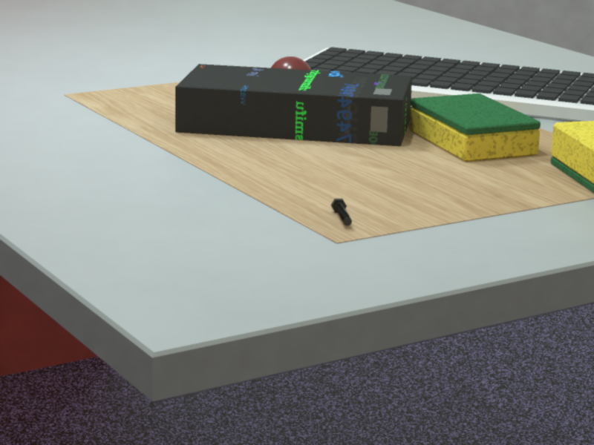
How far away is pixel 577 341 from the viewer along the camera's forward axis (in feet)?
9.400

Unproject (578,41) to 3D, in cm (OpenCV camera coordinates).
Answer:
(67.3, -43.2, 368.3)

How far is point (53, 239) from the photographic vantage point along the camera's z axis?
38.98 inches

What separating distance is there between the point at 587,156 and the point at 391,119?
17.1cm

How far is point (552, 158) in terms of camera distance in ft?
3.864

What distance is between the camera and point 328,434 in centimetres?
246.9

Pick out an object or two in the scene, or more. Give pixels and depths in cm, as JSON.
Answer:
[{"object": "sponge", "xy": [474, 127], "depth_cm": 117.5}]

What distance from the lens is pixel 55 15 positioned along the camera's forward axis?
171.7cm

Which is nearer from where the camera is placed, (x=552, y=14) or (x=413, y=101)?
(x=413, y=101)

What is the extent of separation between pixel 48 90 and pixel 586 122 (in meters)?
0.489

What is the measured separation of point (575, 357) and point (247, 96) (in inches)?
66.60

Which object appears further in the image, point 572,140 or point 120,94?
point 120,94

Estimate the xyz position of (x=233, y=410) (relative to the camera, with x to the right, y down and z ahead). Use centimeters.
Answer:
(-10.5, 31.1, 254.8)

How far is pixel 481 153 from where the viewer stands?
1183 mm

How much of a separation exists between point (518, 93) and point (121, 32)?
49.3cm

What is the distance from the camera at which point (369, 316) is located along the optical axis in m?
0.887

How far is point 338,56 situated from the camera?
1457 millimetres

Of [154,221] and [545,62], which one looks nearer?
[154,221]
